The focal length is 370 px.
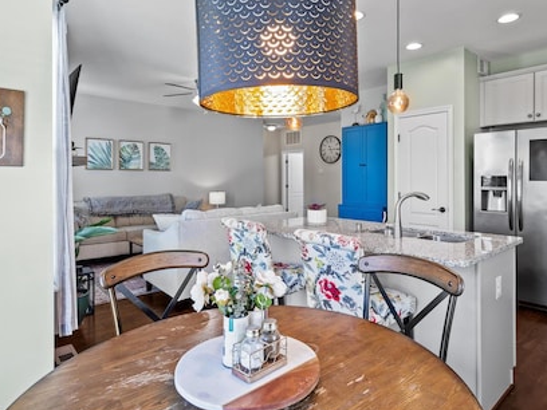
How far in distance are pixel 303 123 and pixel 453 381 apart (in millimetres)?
7285

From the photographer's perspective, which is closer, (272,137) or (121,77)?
(121,77)

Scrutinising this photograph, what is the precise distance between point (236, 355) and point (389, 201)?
3.90 m

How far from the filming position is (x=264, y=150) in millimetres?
9196

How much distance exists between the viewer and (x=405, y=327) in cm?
166

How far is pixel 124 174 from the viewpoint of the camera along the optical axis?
6840mm

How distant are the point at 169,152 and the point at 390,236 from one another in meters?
5.70

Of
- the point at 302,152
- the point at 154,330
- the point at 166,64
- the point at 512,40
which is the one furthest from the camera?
the point at 302,152

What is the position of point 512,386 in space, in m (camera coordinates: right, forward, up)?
(1.51, 2.35, -1.12)

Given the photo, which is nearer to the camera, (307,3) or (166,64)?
(307,3)

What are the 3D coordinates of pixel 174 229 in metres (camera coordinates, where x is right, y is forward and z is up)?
(-0.98, 3.82, -0.23)

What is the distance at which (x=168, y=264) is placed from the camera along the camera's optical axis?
1827 mm

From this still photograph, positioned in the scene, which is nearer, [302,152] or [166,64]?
[166,64]

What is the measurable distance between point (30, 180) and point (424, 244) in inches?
88.6

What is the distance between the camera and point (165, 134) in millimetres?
7286

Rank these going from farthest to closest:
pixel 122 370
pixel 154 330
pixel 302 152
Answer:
pixel 302 152 → pixel 154 330 → pixel 122 370

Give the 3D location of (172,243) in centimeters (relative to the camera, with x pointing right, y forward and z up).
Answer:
(-102, 391, -37)

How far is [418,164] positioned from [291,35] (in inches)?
143

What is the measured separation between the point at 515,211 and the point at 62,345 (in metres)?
4.13

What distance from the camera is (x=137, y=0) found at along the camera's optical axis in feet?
9.30

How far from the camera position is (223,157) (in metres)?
8.17

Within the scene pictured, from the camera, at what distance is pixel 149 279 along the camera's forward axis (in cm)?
427

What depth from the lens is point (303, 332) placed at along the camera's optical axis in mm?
1400
